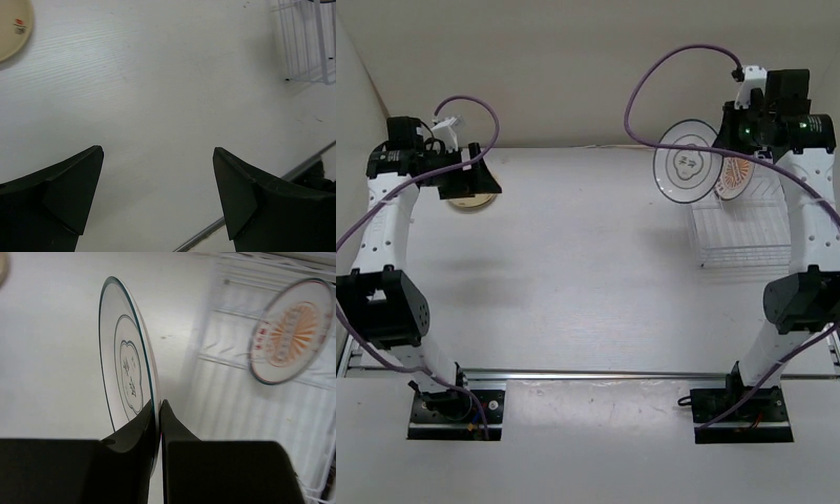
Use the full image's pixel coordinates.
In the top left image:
Q: How far should you strafe to line up with the cream plate located at <10, 29> in mm? Roughly is fine.
A: Left by 209 mm
Q: How far forward of the tool tip is the cream plate located at <10, 29>, along the tool axis in mm? Roughly is fine.
A: 203 mm
